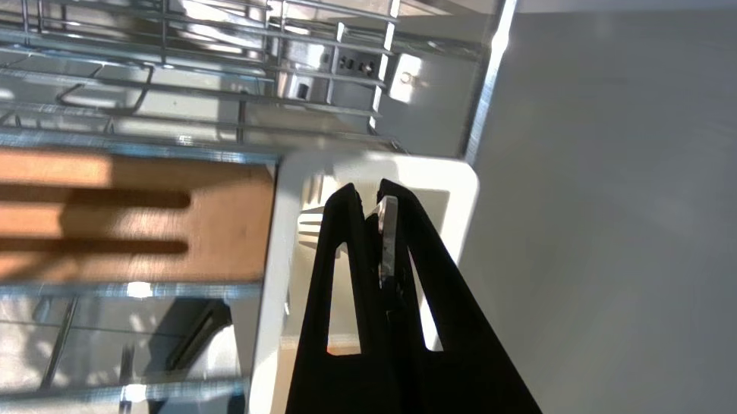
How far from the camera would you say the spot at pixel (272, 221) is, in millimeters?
approximately 182 mm
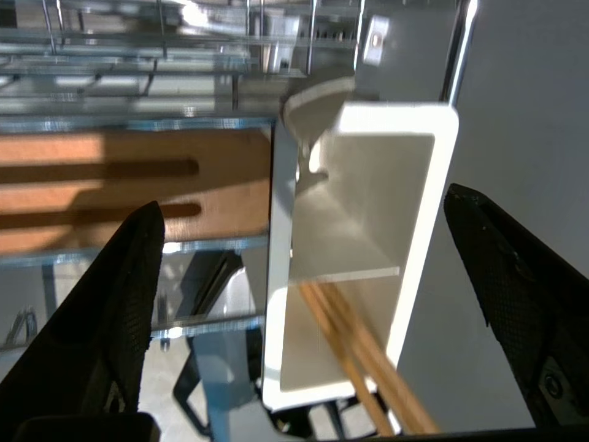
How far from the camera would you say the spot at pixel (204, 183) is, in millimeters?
approximately 160 mm
